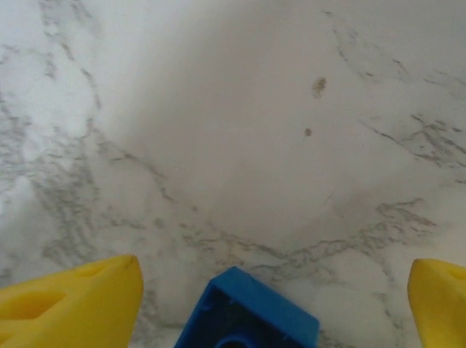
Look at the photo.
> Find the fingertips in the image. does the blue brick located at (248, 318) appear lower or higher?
Lower.
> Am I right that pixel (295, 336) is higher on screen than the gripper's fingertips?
No.
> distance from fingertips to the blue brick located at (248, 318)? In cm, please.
1.3 centimeters.
